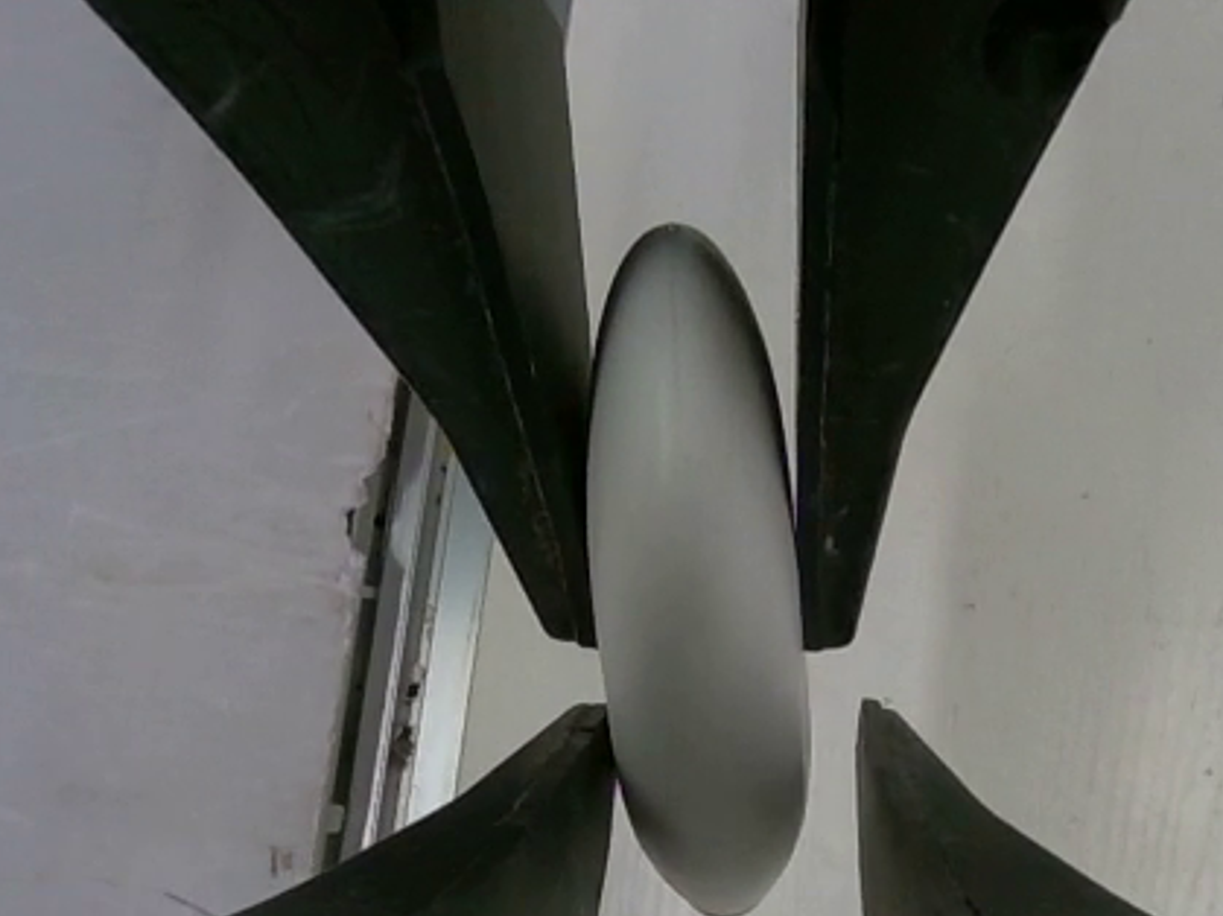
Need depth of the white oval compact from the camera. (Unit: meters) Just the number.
0.103
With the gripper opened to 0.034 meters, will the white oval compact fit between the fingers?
Yes.
